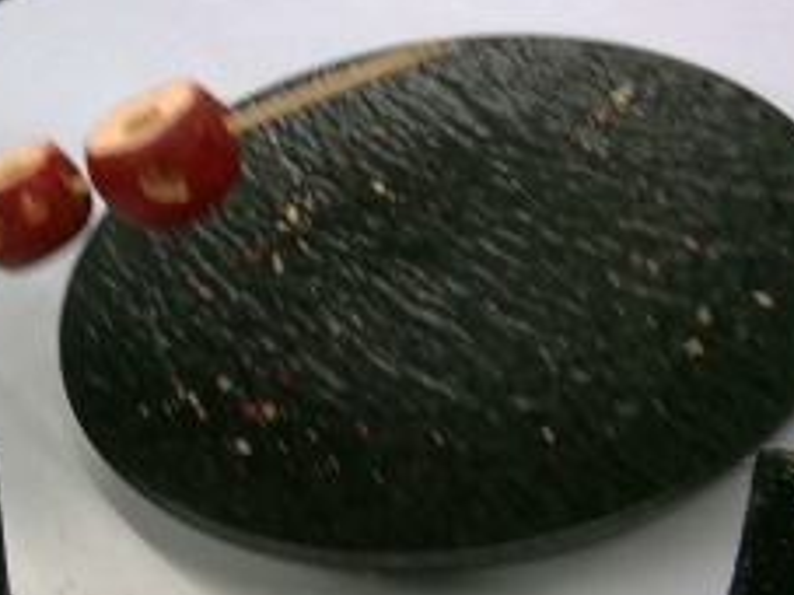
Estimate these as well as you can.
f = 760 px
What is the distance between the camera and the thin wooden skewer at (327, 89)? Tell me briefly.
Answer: The z-distance from the camera to the thin wooden skewer at (327, 89) is 0.266 m.
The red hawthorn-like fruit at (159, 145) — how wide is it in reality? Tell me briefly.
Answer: Side to side, the width of the red hawthorn-like fruit at (159, 145) is about 0.030 m.
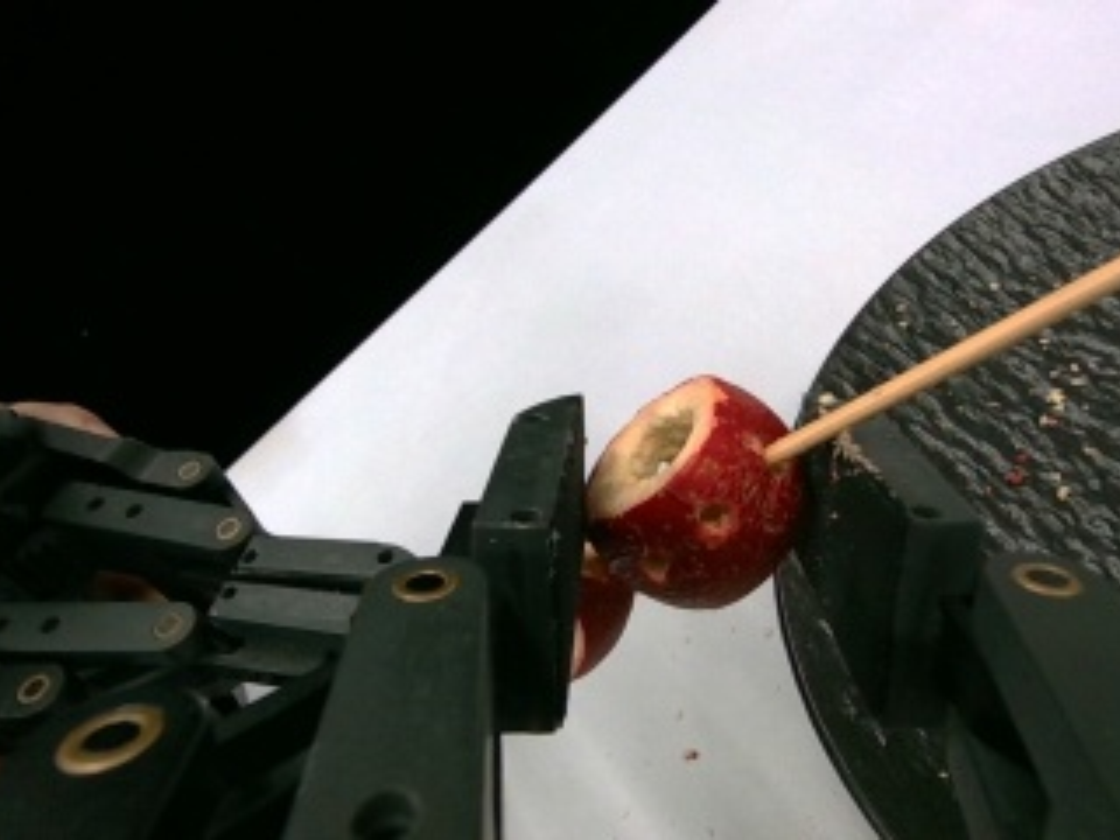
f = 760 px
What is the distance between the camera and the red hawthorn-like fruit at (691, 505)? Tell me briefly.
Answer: The z-distance from the camera to the red hawthorn-like fruit at (691, 505) is 0.089 m.
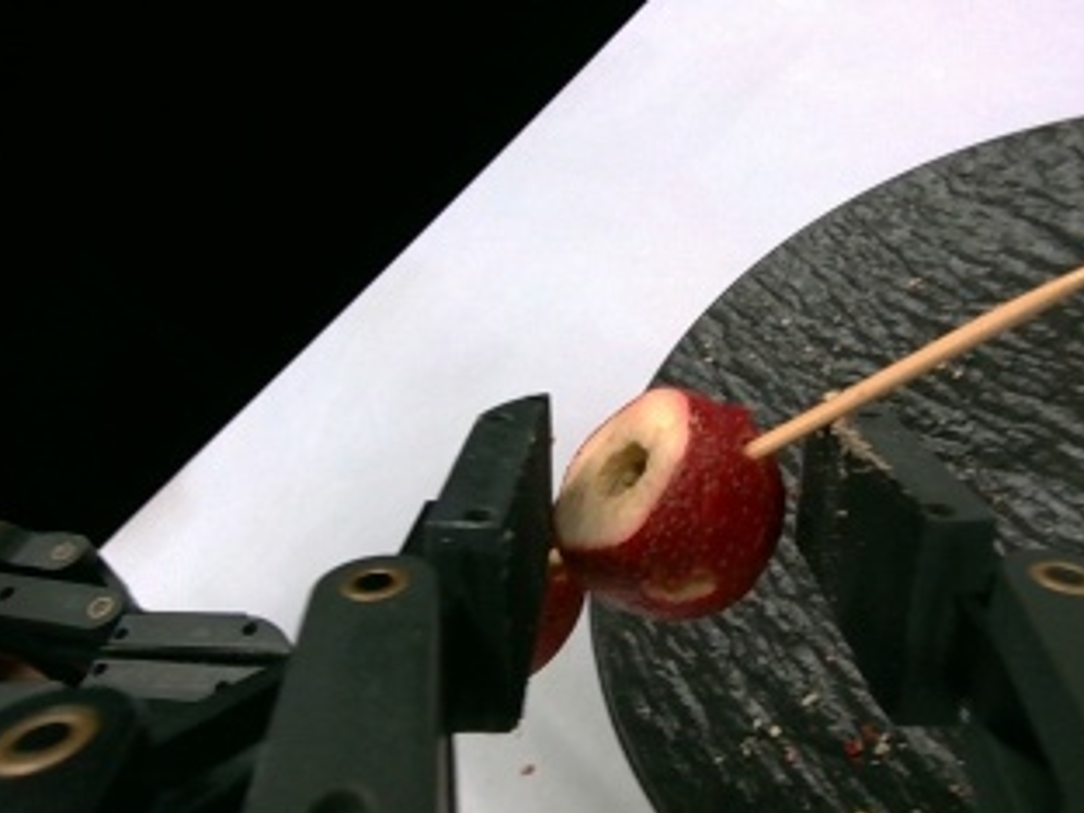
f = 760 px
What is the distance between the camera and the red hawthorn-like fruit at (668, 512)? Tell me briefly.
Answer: The z-distance from the camera to the red hawthorn-like fruit at (668, 512) is 0.088 m.
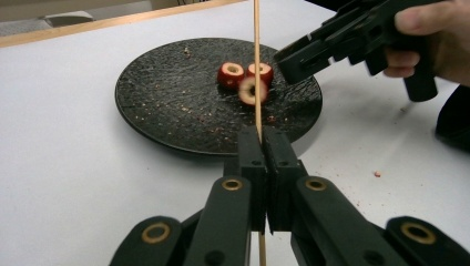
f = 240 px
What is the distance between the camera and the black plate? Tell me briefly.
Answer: The z-distance from the camera to the black plate is 0.230 m.
